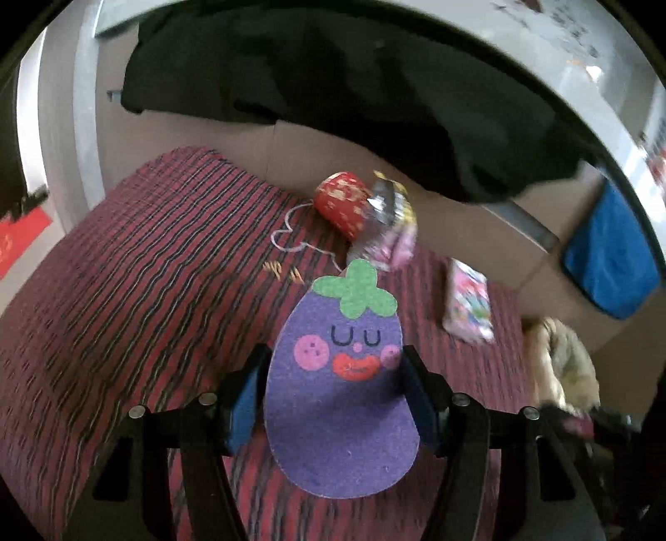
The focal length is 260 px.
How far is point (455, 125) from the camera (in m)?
0.191
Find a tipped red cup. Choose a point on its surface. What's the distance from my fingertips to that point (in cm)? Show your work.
Where the fingertips would meet: at (333, 347), depth ≈ 13.1 cm
Tipped red cup: at (341, 204), depth ≈ 26.4 cm
Forward = object depth − fingertip depth = 26.4 − 13.1 = 13.3 cm
Right of the fingertips ≈ 0.9 cm
Down from the fingertips ≈ -11.6 cm
Distance = √(forward² + right² + down²) = √(13.3² + 0.9² + (-11.6)²) = 17.7 cm
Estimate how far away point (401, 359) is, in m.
0.109
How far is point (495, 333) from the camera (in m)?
0.280
